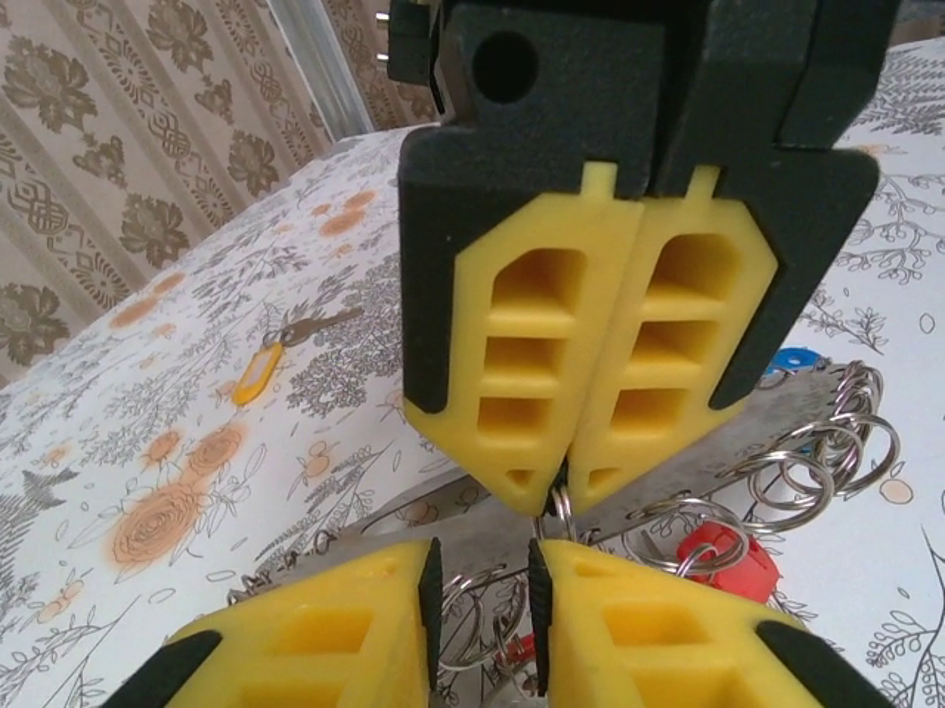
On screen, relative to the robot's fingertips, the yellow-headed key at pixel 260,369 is higher.
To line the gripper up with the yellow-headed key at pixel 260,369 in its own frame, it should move 125 millimetres left and 77 millimetres down.
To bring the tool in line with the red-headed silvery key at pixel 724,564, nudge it right.
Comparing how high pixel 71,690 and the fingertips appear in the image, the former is lower.
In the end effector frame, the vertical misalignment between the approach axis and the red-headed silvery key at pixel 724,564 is 29 millimetres down.
